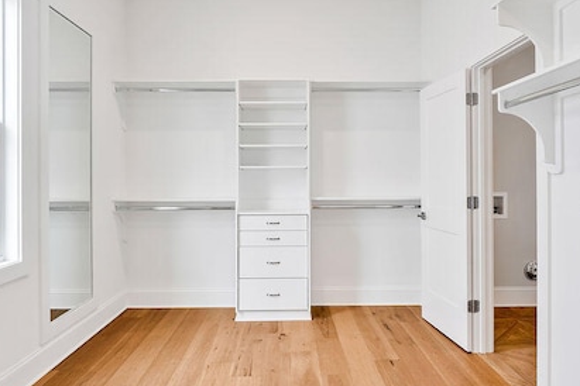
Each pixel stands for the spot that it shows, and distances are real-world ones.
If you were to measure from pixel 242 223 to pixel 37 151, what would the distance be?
1.57 m

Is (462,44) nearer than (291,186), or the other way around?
(462,44)

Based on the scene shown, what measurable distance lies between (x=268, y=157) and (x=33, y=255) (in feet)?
6.72

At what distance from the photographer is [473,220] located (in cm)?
296

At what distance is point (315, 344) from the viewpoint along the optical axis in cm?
311

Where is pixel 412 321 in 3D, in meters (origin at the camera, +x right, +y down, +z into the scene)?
(0.99, 1.03, 3.59)

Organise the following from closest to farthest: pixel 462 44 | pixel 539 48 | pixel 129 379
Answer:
pixel 539 48 → pixel 129 379 → pixel 462 44

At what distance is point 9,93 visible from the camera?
2.36m

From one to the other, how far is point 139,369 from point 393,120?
2846 mm

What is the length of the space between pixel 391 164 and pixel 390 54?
1.00m

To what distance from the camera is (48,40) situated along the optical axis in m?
2.66

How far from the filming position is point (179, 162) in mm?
4016

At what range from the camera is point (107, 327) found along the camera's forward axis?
11.5 feet

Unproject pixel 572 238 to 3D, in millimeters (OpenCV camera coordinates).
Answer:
(1211, 195, 1898)

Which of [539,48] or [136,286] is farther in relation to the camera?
[136,286]

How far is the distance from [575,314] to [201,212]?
9.67 feet

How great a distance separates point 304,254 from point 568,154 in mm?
2142

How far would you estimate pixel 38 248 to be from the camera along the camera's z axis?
258cm

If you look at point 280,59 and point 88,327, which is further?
point 280,59

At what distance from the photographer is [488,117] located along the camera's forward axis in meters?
2.92

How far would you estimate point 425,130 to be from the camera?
3.59m

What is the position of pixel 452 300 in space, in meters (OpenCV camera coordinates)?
(1.15, 0.76, 3.16)

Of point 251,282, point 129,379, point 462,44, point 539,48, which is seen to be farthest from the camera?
point 251,282
